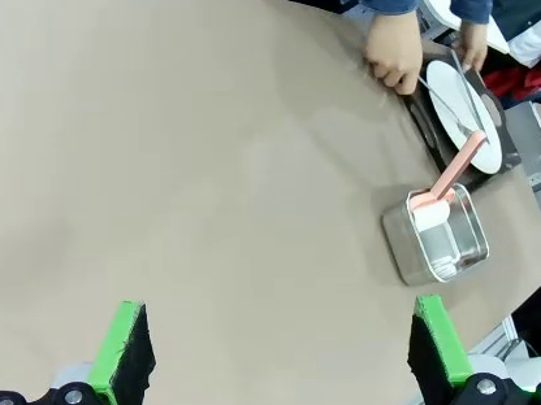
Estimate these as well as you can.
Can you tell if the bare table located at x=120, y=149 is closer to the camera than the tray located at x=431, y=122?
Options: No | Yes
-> Yes
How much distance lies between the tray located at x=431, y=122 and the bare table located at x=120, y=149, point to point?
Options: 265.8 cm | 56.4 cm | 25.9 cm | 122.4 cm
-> 56.4 cm
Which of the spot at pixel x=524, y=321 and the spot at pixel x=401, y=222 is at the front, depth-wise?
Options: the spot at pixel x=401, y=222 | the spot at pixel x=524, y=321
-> the spot at pixel x=401, y=222
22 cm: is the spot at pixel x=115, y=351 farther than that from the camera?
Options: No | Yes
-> No
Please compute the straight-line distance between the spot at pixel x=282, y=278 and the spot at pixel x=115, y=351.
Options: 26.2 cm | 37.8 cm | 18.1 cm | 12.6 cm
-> 37.8 cm
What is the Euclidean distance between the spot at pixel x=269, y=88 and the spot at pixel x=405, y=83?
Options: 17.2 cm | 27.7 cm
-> 27.7 cm
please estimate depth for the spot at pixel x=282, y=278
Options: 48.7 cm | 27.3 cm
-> 48.7 cm
